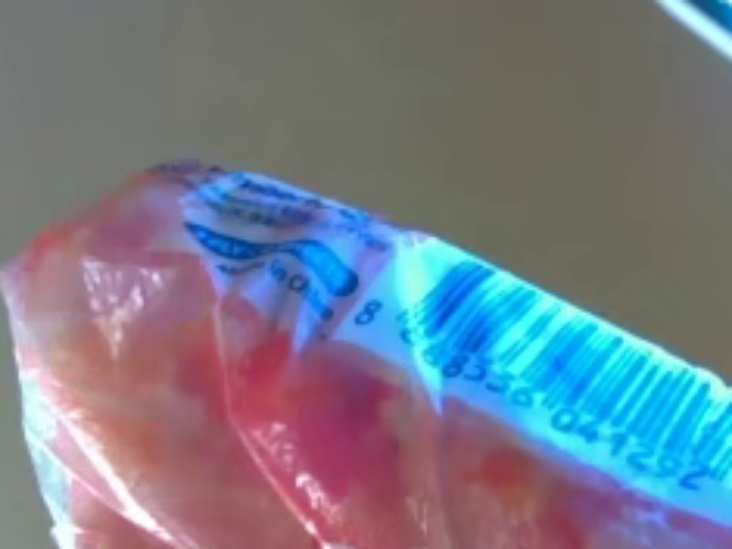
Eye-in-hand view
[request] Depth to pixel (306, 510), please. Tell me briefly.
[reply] In this image, the depth of pixel (306, 510) is roughly 75mm.
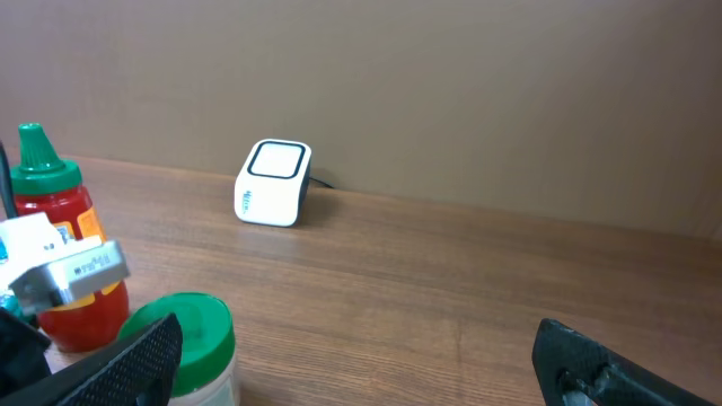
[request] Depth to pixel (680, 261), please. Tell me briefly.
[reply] In this image, the depth of pixel (680, 261) is roughly 526mm.
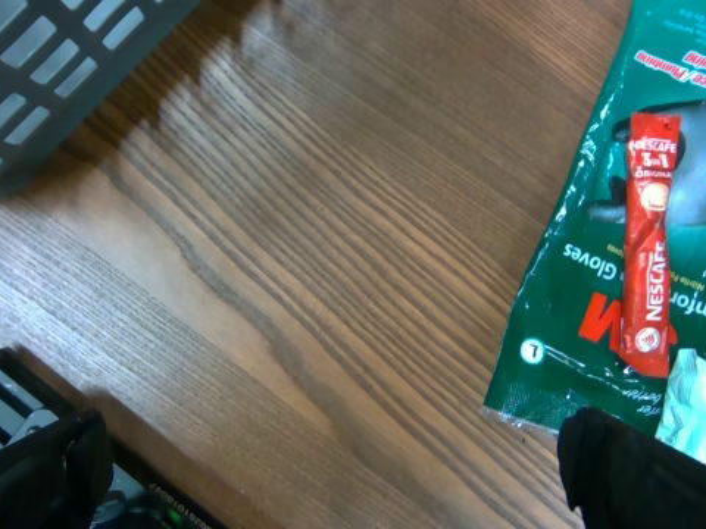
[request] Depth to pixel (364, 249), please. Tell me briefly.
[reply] In this image, the depth of pixel (364, 249) is roughly 300mm.
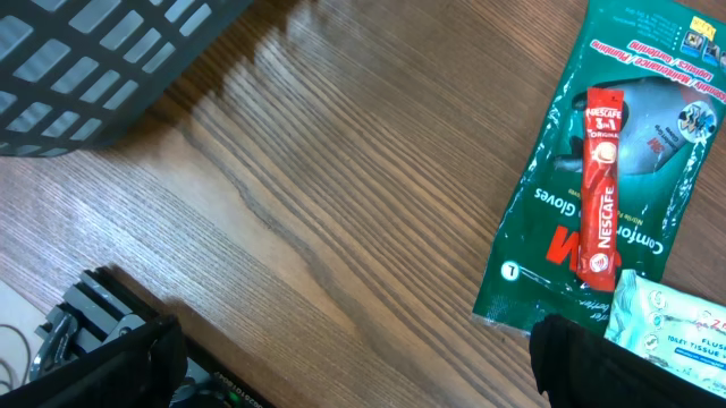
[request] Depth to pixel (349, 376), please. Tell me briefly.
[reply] In this image, the depth of pixel (349, 376) is roughly 294mm.
